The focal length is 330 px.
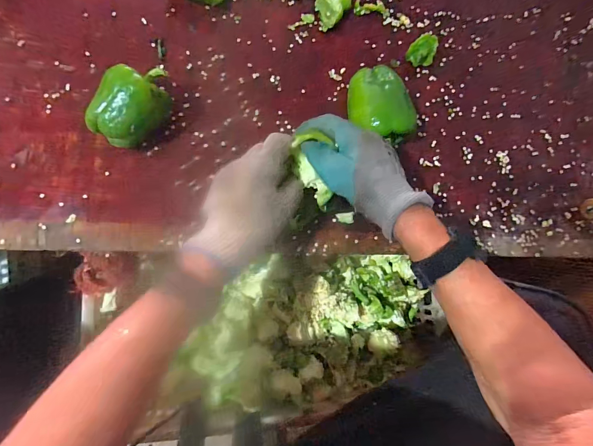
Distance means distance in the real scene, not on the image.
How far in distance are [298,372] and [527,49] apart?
557mm

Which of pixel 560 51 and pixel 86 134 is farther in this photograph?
pixel 560 51

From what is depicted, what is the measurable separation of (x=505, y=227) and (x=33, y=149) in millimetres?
583

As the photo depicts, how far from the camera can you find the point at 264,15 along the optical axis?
442 mm

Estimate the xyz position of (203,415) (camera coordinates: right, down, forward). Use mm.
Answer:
(-125, 257, 446)

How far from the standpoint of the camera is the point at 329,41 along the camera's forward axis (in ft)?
1.465

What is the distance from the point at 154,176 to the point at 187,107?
0.094 metres

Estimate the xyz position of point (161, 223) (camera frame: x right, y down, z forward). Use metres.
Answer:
(-0.157, 0.001, 0.388)

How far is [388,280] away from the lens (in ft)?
1.782

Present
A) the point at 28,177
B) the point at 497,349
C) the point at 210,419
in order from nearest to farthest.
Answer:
the point at 497,349 < the point at 28,177 < the point at 210,419

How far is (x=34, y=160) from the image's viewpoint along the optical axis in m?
0.377

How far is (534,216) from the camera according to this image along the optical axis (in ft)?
1.453

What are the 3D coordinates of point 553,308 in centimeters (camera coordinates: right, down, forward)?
(46.2, 15.3, 60.0)

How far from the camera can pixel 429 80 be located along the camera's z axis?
45.4 cm

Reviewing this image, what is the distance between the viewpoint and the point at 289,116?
1.391 ft

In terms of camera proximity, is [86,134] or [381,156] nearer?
[381,156]

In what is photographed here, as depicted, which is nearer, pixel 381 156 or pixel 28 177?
pixel 381 156

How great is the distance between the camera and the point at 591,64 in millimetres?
486

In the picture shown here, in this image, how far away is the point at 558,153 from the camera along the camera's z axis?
1.509 feet

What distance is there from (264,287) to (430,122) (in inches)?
13.09

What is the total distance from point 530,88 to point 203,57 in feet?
1.481

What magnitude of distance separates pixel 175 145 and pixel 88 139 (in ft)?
0.324

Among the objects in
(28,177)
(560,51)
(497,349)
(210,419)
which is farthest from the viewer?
(560,51)
